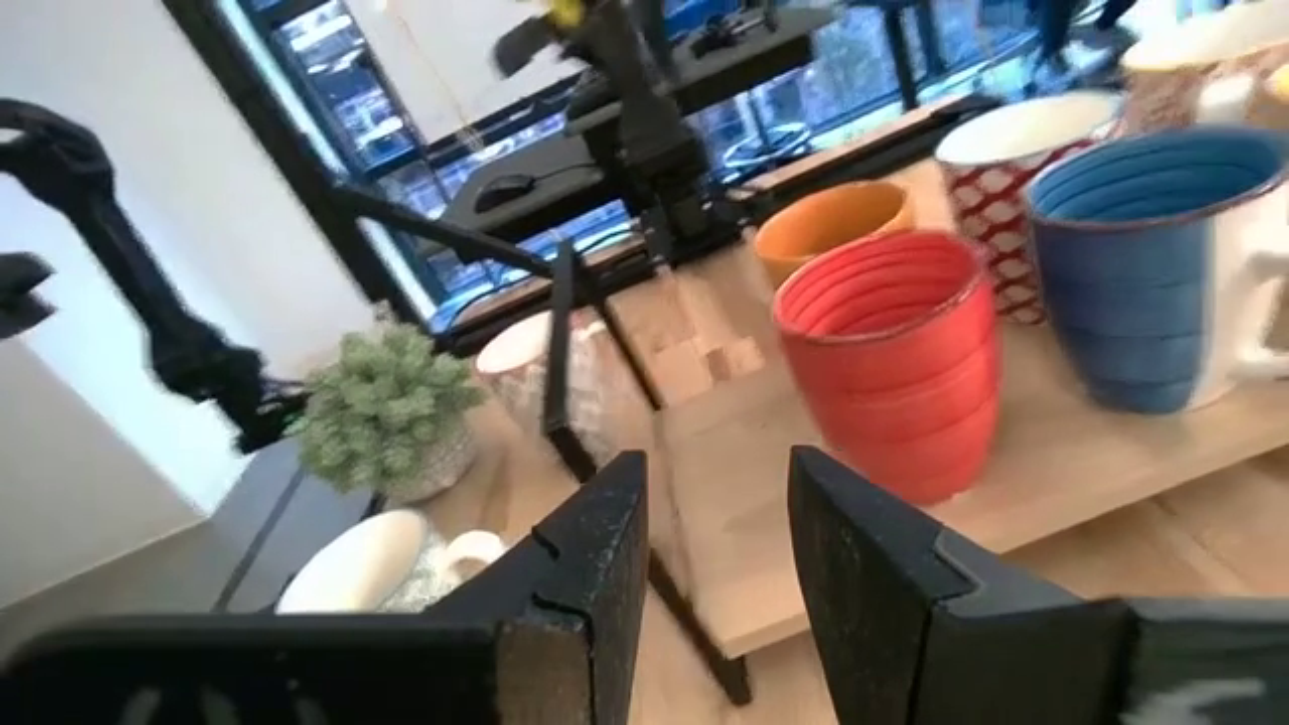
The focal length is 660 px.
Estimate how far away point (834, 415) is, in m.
0.278
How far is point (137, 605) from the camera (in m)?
2.449
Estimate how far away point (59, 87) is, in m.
2.604
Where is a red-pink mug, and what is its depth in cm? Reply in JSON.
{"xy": [893, 363], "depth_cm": 24.5}
